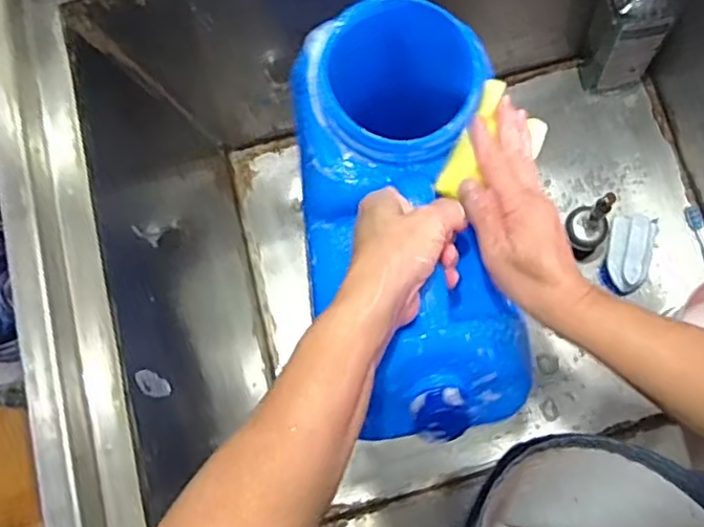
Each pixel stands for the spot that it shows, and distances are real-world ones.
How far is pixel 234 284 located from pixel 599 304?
58.8 centimetres

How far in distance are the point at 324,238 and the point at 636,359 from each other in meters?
0.251

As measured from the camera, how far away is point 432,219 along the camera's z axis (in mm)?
418

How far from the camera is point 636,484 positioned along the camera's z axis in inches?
10.61

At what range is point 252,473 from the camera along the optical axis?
1.124 feet

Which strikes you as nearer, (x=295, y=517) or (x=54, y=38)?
(x=295, y=517)

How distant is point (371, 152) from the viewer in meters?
0.479

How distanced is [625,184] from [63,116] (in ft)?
2.179

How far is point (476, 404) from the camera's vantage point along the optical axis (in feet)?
1.539

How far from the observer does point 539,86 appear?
89.1cm

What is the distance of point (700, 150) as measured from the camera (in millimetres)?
814

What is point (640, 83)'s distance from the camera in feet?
2.817

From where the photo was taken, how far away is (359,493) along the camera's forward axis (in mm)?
849

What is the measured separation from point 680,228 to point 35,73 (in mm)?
742

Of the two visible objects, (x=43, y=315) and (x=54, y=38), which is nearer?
(x=43, y=315)

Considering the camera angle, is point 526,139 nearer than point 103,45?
Yes

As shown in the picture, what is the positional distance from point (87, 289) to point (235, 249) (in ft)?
1.243

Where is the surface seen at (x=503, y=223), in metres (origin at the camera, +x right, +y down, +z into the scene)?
(0.105, -0.028, 0.438)

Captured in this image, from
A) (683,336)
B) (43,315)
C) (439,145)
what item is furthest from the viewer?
(43,315)

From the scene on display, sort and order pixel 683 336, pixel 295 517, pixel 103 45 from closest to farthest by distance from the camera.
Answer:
pixel 295 517
pixel 683 336
pixel 103 45

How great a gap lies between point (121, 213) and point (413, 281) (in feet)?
2.039

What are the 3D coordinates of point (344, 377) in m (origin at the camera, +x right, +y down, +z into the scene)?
(-0.001, 0.063, 0.374)

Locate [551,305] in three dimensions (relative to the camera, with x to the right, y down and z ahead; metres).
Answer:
(0.136, 0.028, 0.429)
